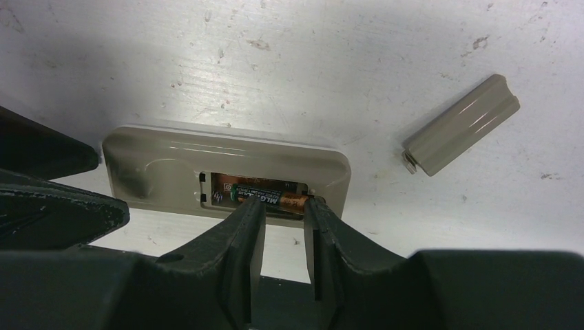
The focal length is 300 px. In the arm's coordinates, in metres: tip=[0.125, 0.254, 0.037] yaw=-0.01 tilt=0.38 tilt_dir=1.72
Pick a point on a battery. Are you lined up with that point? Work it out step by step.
Battery: pixel (269, 200)
Spot straight below the gripper: (284, 196)
Gap right in the image ≈ -0.008 m
Gap up in the image ≈ -0.003 m
Image right, in the arm's axes = (cos(yaw), sin(yaw)) = (cos(-0.01), sin(-0.01)) = (1.000, -0.010)
Image up, in the arm's axes = (-sin(yaw), cos(yaw)) = (0.010, 1.000)
Move = gap right × image right + gap up × image up = -0.008 × (1.000, -0.010) + (-0.003) × (0.010, 1.000) = (-0.008, -0.003) m
Goal = tip + move = (0.125, 0.254) + (-0.008, -0.003) = (0.117, 0.251) m
Length of the move = √((-0.008)² + (-0.003)²) = 0.009 m
Lined up (within 0.02 m)? 0.009 < 0.02, so yes
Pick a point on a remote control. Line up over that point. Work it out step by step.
Remote control: pixel (227, 158)
Spot straight below the gripper: (284, 196)
Gap right in the image ≈ -0.028 m
Gap up in the image ≈ 0.019 m
Image right, in the arm's axes = (cos(yaw), sin(yaw)) = (cos(-0.01), sin(-0.01)) = (1.000, -0.010)
Image up, in the arm's axes = (-sin(yaw), cos(yaw)) = (0.010, 1.000)
Move = gap right × image right + gap up × image up = -0.028 × (1.000, -0.010) + 0.019 × (0.010, 1.000) = (-0.028, 0.019) m
Goal = tip + move = (0.125, 0.254) + (-0.028, 0.019) = (0.097, 0.273) m
Length of the move = √((-0.028)² + 0.019²) = 0.034 m
Already lined up (within 0.02 m)? 0.034 ≥ 0.02, so no
